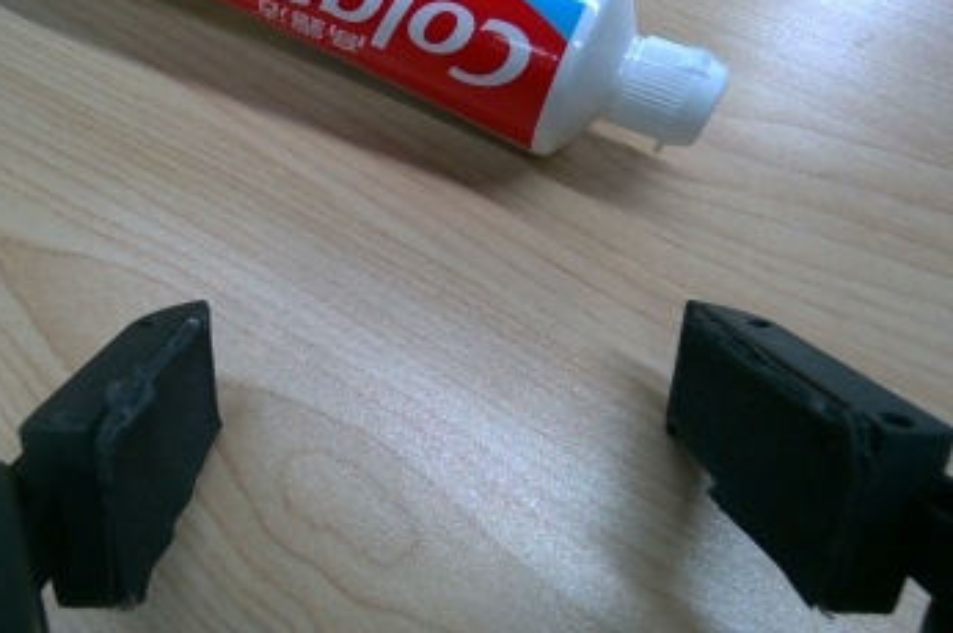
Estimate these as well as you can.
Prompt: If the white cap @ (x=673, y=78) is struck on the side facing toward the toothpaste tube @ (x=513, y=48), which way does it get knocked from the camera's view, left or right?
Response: Right.

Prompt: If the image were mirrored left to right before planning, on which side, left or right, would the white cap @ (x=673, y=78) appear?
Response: Left.

